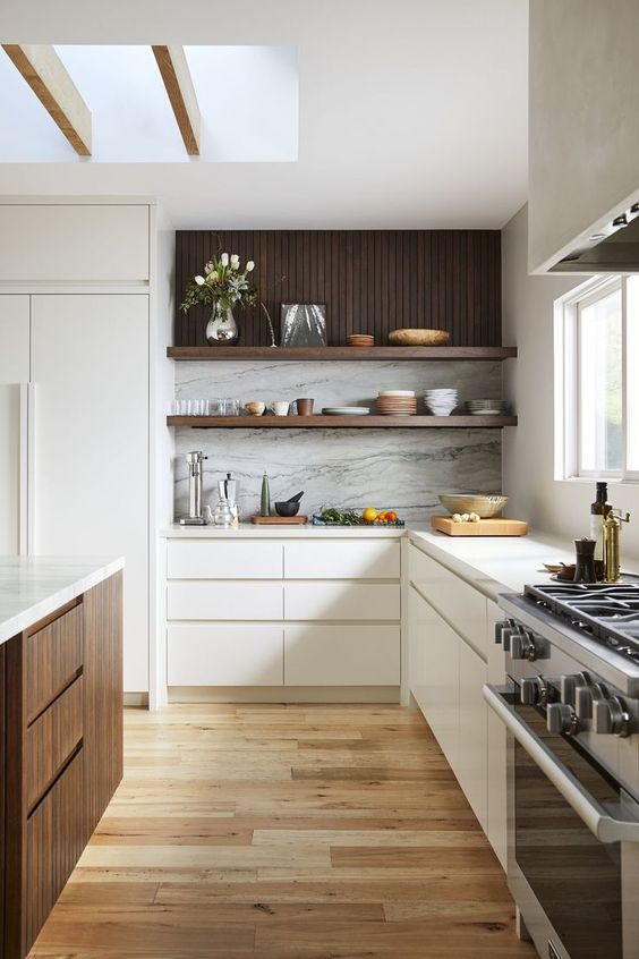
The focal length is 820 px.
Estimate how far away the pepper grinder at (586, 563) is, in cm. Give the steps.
Edges: (585, 537), (585, 583)
True size ≈ 12.0 cm
Size in pixels = 583 - 537 = 46 px
Distance = focal length · true size / size in pixels = 820 · 12.0 / 46 = 213.9 cm
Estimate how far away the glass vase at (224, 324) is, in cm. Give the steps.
Edges: (218, 303), (218, 345)
True size ≈ 22.5 cm
Size in pixels = 345 - 303 = 42 px
Distance = focal length · true size / size in pixels = 820 · 22.5 / 42 = 439.3 cm
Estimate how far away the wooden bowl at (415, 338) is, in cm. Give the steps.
Edges: (388, 337), (449, 337)
True size ≈ 32.5 cm
Size in pixels = 449 - 388 = 61 px
Distance = focal length · true size / size in pixels = 820 · 32.5 / 61 = 436.9 cm
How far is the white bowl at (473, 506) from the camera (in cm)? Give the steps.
Edges: (440, 502), (507, 503)
True size ≈ 32.0 cm
Size in pixels = √((507 - 440)² + (503 - 502)²) = 67 px
Distance = focal length · true size / size in pixels = 820 · 32.0 / 67 = 391.6 cm
